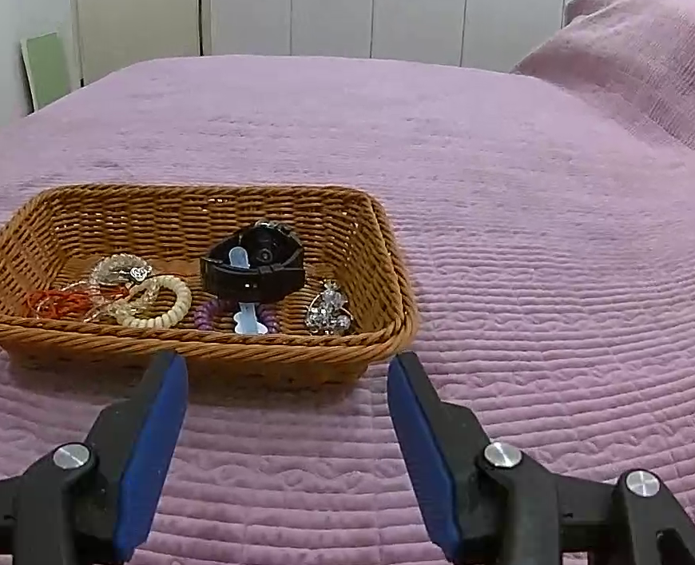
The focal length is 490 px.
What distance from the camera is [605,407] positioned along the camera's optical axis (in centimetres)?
29.5

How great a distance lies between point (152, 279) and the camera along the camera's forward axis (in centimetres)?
31.8

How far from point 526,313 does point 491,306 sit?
0.030 meters

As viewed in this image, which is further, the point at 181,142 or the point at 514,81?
the point at 514,81

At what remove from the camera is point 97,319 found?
29.4 centimetres

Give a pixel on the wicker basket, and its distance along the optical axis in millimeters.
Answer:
[376, 256], 329 millimeters

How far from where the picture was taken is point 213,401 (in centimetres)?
28.2

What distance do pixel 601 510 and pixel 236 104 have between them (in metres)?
0.894

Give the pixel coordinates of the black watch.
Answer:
(254, 264)

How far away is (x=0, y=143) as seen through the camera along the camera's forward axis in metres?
0.656

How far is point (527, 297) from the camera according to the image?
1.310ft

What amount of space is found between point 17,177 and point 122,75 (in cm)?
73.2

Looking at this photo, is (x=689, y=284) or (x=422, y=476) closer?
(x=422, y=476)

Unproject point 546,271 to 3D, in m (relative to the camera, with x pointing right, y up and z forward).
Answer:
(0.187, 0.007, 0.436)

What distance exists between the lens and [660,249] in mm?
479

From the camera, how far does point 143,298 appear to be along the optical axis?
306 mm

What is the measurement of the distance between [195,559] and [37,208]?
301mm

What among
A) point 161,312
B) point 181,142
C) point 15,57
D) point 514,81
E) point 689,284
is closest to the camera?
point 161,312

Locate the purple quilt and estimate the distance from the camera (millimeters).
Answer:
(572, 264), 449 millimeters

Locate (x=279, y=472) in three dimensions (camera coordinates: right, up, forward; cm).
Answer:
(-3.4, -10.2, 24.7)
